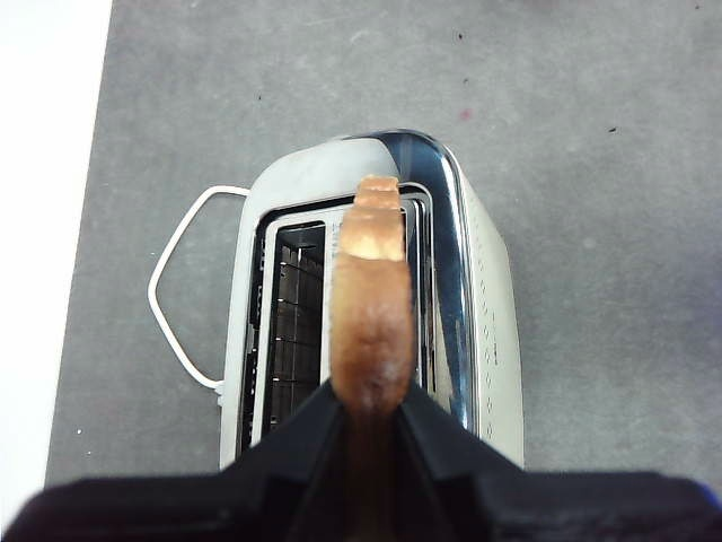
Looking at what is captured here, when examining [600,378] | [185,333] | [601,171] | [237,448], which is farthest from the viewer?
[185,333]

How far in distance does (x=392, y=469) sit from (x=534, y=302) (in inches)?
13.79

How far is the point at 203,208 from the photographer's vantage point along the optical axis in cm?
62.0

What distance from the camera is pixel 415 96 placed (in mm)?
528

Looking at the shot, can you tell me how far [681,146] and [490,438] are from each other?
0.295 metres

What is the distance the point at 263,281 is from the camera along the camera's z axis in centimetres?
32.4

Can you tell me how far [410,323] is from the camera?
103mm

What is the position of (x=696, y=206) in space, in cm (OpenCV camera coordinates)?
(25.1, -5.1, 39.6)

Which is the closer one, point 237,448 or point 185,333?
point 237,448

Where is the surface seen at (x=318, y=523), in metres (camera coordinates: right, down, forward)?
(-0.009, 0.044, 0.090)

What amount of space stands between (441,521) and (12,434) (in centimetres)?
67.8

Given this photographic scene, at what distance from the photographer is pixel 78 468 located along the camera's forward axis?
612mm

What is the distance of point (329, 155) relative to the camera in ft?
1.069

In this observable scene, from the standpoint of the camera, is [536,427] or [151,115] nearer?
[536,427]

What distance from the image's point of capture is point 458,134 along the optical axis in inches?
19.58

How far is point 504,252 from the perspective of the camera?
40.5 cm

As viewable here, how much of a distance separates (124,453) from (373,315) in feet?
1.958

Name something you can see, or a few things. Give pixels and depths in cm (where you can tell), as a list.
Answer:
- white power cord [153,289]
- toaster [474,294]: 27.7 cm
